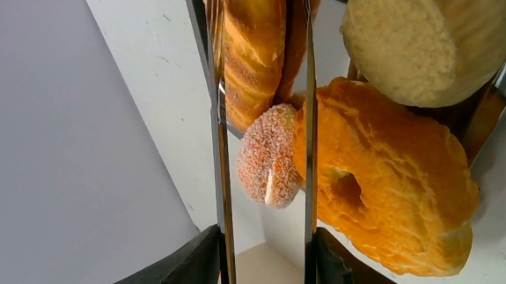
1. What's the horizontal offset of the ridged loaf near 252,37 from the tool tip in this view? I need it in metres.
0.013 m left.
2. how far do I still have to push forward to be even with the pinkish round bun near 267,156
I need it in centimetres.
~11.6 cm.
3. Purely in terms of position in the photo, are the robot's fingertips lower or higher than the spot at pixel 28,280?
Higher.
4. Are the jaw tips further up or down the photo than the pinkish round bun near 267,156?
Down.
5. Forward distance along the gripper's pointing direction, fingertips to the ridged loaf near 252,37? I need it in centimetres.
~12.9 cm.
